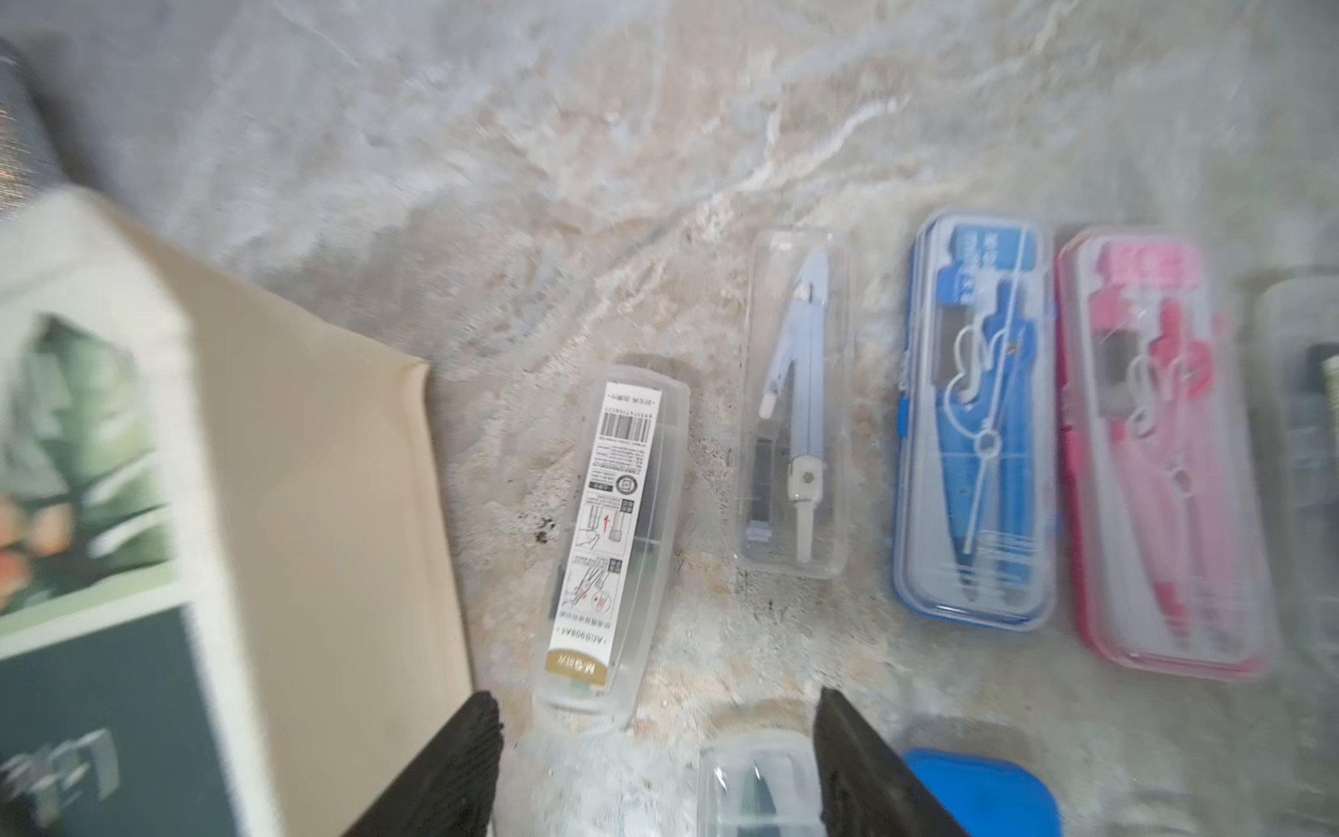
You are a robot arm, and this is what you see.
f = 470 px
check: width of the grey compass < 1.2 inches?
no
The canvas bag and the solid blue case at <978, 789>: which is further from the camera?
the solid blue case
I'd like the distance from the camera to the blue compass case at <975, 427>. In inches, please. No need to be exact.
7 inches
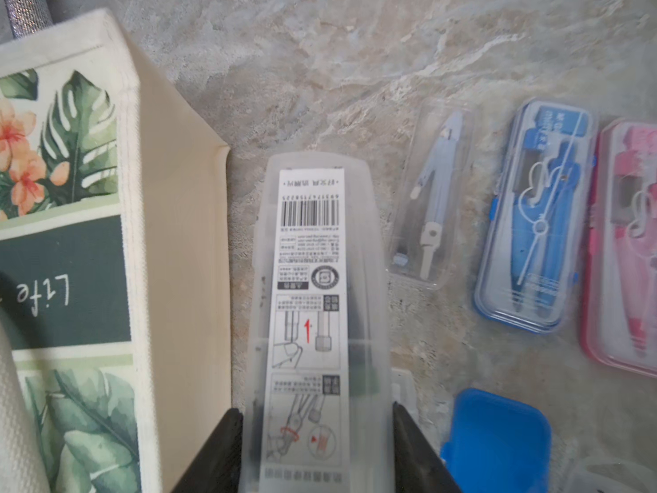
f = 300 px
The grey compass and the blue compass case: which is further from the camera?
the grey compass
